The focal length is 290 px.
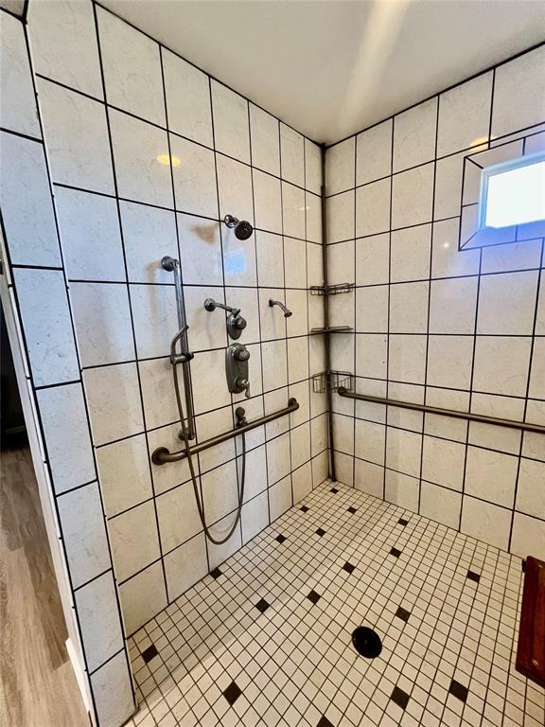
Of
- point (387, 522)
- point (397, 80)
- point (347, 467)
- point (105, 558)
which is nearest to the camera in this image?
point (105, 558)

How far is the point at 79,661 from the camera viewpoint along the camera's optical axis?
91cm

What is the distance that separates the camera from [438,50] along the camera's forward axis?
1067 millimetres

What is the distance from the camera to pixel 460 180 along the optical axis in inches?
50.0

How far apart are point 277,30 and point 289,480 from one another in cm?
192

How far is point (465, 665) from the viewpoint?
94 centimetres

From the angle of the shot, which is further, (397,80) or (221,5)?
(397,80)

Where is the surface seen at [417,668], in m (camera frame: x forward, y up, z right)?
(0.94, -0.98, 0.46)

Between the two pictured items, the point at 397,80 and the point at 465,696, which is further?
the point at 397,80

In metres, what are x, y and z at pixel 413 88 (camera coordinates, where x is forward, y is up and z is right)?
(1.25, 1.16, 0.60)

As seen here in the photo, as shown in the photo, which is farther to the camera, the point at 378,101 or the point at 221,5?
the point at 378,101

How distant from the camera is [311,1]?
87 centimetres

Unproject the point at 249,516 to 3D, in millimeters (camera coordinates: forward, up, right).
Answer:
(1502, -779, -118)

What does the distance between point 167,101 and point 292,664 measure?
1950mm

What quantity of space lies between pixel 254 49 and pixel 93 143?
670 millimetres

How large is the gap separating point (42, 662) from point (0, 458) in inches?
115

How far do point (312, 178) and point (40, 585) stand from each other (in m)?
2.49

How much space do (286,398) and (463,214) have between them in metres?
1.18

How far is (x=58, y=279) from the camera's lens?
2.13 feet

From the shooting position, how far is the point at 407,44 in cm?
104

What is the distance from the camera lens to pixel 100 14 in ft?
2.81

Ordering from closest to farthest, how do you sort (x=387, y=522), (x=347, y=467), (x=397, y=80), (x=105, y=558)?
1. (x=105, y=558)
2. (x=397, y=80)
3. (x=387, y=522)
4. (x=347, y=467)

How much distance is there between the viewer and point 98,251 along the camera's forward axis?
910 mm
